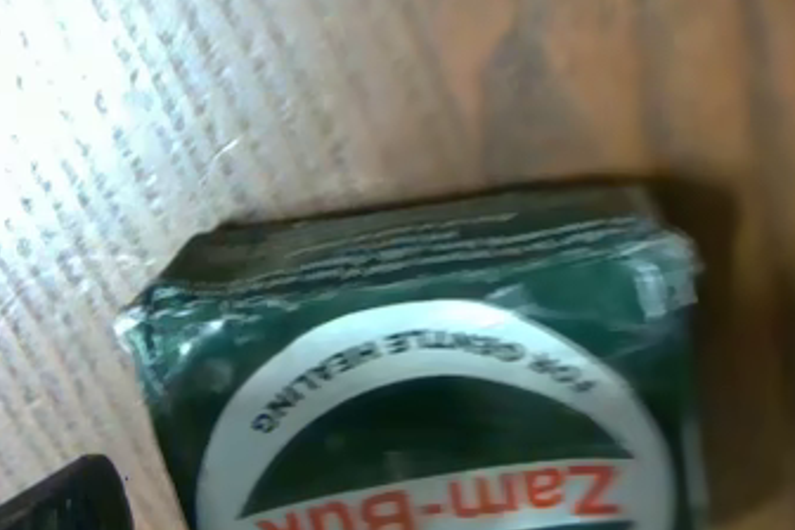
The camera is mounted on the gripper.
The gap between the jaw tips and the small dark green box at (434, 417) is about 0.015 meters.
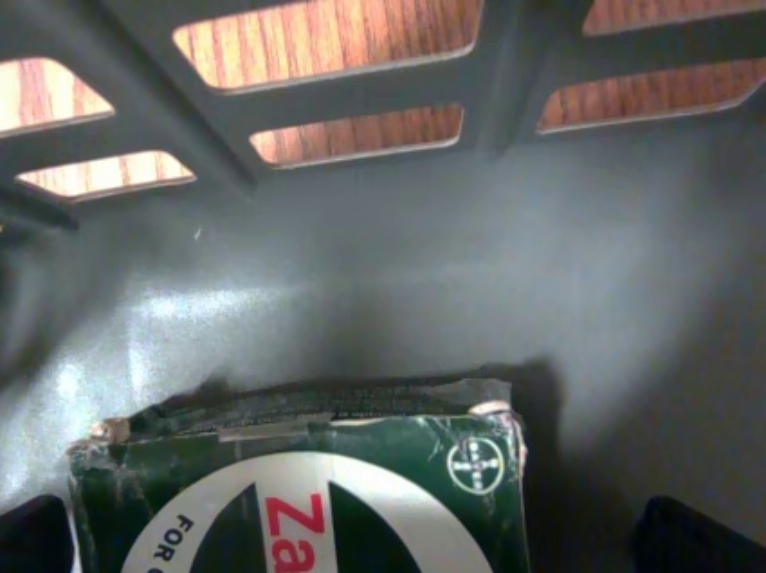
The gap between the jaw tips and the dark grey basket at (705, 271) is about 0.072 meters.
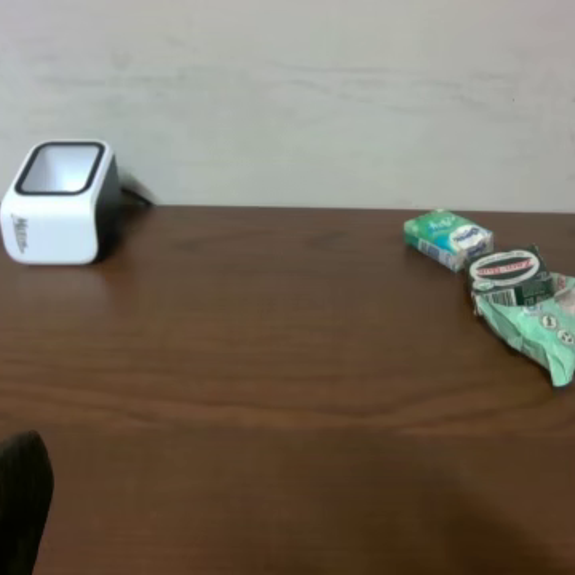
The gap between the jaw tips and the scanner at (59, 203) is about 0.435 meters.
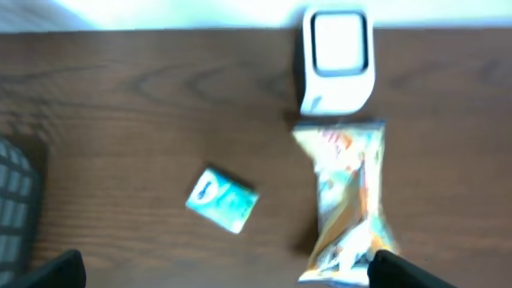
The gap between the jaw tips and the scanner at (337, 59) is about 0.342 meters.
